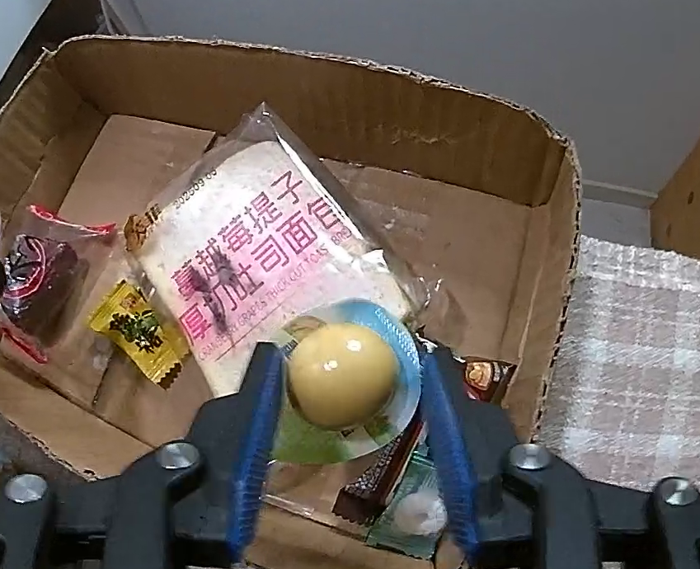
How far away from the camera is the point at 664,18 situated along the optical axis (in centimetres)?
48.2

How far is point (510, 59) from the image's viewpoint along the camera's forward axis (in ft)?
2.107

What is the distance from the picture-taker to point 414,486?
6.43 inches

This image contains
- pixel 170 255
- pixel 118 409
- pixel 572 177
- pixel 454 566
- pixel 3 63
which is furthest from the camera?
pixel 3 63

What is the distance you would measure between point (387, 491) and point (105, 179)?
0.695 ft

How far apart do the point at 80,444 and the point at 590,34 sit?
0.684 m

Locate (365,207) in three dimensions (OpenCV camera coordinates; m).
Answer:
(0.007, -0.034, 0.225)

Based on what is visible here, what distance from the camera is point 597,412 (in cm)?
19.1

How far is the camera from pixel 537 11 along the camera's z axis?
1.784 ft

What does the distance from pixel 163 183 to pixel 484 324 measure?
0.170m

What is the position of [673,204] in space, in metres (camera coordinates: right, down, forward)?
(0.588, -0.131, 0.782)

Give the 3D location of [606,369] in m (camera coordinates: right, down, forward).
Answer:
(0.109, 0.038, 0.195)

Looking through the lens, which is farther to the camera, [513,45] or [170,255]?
[513,45]

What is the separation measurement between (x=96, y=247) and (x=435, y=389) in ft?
0.642

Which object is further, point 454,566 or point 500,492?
point 454,566

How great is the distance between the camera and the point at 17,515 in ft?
0.187

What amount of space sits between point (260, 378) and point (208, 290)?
90 millimetres

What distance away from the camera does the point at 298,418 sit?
0.117m

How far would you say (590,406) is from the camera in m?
0.192

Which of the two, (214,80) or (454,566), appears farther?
(214,80)

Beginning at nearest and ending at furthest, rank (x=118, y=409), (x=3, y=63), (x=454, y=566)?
(x=454, y=566) < (x=118, y=409) < (x=3, y=63)

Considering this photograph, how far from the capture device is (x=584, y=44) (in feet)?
1.877

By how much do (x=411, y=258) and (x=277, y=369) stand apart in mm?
119
